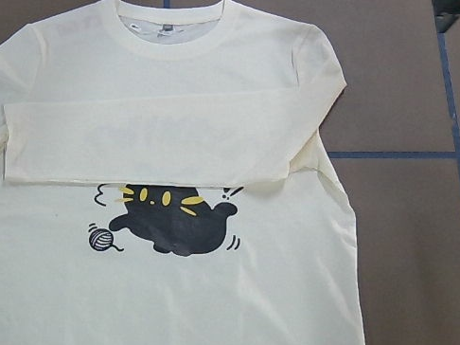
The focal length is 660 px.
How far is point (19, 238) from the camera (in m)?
0.853
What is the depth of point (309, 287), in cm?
83.0
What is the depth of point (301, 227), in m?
0.857
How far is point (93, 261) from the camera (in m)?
0.844
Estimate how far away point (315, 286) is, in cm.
82.9
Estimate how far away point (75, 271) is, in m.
0.839
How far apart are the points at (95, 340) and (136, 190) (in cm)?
20.7
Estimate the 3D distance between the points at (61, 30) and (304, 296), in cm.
51.9
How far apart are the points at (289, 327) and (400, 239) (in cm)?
19.3
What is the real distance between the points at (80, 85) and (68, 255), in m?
0.250
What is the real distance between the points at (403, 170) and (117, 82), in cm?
41.2
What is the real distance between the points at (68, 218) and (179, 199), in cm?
14.6
